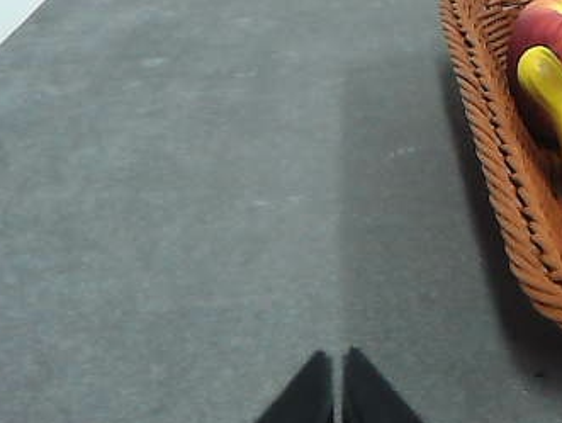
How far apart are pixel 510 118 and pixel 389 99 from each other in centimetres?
14.5

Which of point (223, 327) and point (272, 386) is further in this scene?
point (223, 327)

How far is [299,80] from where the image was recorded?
0.484 metres

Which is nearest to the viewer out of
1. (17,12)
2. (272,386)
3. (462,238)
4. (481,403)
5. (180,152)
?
(481,403)

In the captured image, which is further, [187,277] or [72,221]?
[72,221]

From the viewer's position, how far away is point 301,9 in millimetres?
600

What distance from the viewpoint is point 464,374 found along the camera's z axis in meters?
0.267

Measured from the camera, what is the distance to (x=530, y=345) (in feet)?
0.897

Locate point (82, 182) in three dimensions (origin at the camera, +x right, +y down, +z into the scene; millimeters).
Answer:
(-103, -15, 413)

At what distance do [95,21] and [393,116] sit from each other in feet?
1.056

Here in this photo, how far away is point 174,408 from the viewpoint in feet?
0.904

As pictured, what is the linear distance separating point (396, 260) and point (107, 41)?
0.357 metres

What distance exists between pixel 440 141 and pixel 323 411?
1.028 feet

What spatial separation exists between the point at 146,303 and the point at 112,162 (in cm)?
12.6

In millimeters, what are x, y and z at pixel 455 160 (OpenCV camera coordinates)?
(88, -26, 380)

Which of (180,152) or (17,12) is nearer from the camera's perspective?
(180,152)

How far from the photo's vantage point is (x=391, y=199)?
1.187 feet

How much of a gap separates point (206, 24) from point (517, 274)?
0.428m

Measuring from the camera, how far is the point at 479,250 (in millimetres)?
321

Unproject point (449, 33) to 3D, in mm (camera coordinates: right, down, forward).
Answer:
(81, -86, 366)

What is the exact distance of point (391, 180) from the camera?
374mm

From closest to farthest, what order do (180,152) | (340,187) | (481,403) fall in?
(481,403) → (340,187) → (180,152)

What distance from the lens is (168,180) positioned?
15.86 inches
